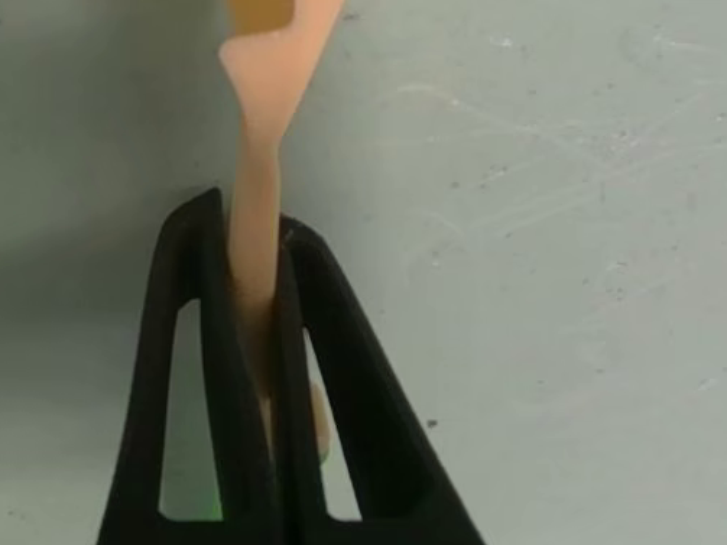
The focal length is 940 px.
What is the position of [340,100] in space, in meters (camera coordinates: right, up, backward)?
(-0.004, 0.023, -0.126)

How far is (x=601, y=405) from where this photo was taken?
15.8 centimetres

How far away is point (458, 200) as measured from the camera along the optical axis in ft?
0.447

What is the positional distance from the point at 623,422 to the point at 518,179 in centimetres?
4.8

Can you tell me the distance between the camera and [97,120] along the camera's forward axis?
0.118m

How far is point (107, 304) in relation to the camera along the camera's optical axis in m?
0.129

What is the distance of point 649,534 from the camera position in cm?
17.3

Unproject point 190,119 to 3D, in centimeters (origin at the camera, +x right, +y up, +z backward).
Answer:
(-2.3, 2.0, -12.1)

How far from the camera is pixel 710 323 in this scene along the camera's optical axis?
0.155m

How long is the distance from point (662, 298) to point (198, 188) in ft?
0.237

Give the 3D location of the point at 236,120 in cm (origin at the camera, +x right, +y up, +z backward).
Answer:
(-1.7, 2.0, -12.3)

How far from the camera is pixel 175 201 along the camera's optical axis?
4.92 inches

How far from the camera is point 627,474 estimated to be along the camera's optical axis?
166mm

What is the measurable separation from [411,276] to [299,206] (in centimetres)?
2.0

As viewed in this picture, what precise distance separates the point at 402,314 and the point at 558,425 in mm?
34

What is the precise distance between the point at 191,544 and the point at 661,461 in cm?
10.7

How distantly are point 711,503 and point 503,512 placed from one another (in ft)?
0.118

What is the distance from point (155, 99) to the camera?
0.118 metres
